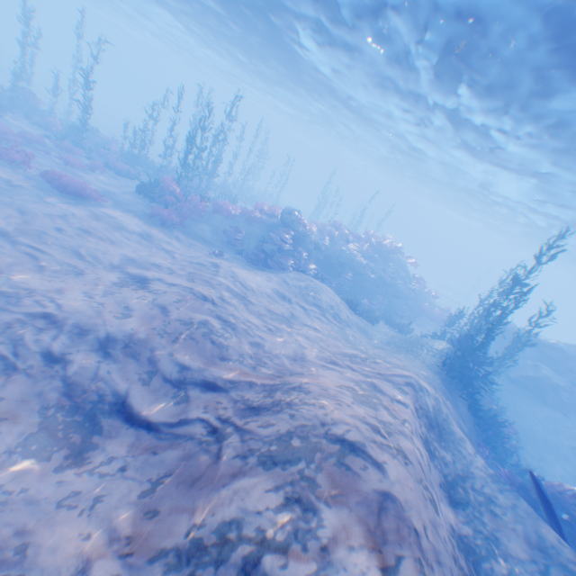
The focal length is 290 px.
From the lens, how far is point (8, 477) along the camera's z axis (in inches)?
163

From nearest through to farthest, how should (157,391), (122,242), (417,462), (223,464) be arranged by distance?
(223,464) < (417,462) < (157,391) < (122,242)

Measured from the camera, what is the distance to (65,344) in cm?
619

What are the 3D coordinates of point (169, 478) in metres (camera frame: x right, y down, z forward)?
(-1.72, 2.77, 4.20)

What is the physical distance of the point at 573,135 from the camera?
1257cm

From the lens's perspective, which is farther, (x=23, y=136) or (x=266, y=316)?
(x=23, y=136)

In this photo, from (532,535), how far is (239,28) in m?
30.6

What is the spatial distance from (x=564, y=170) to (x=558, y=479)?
16.2m

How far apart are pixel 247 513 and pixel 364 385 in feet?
14.3

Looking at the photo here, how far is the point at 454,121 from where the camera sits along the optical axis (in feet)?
57.5

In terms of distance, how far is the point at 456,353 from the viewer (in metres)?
13.1

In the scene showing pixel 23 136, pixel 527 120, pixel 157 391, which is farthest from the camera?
pixel 23 136

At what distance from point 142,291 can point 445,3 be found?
44.1 ft

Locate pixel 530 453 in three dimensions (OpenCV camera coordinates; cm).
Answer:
(1240, 844, 1473)

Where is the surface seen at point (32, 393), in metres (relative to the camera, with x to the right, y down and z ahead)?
(-4.58, 1.90, 5.17)

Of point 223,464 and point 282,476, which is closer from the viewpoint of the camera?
point 282,476

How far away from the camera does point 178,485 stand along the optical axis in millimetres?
4000

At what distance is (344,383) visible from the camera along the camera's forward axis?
6848 mm

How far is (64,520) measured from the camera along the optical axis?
3785 millimetres

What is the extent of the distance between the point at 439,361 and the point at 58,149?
2584 centimetres

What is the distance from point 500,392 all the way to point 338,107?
1084 inches

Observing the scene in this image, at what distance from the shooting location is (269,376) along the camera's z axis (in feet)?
23.4

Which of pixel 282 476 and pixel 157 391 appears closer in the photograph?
pixel 282 476
